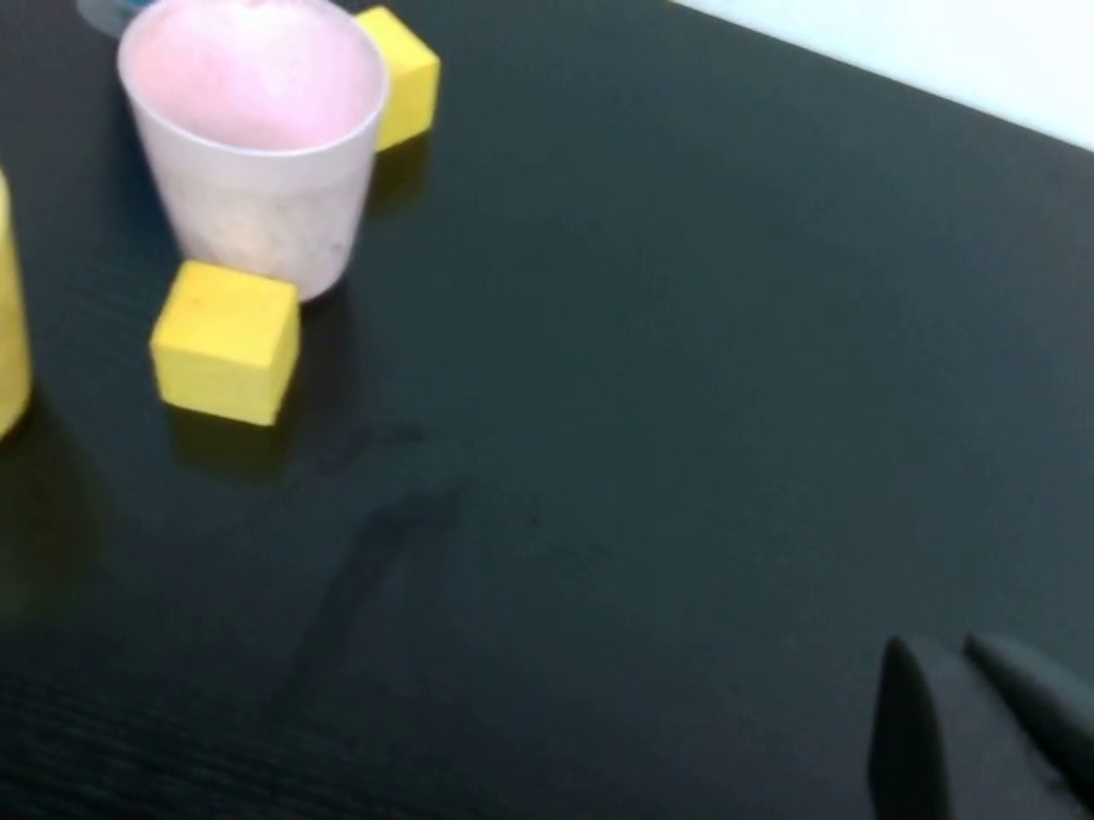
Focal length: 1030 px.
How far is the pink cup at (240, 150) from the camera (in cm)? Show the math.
Real size ≈ 7.5 cm
Opposite edges: (146, 150), (375, 150)
Apparent size = 375 − 146 = 229 px
Distance from the camera = focal length × real size / apparent size = 1030 × 7.5 / 229 = 33.7 cm
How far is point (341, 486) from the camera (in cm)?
36.6
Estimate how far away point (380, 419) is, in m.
0.386
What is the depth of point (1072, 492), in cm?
44.2
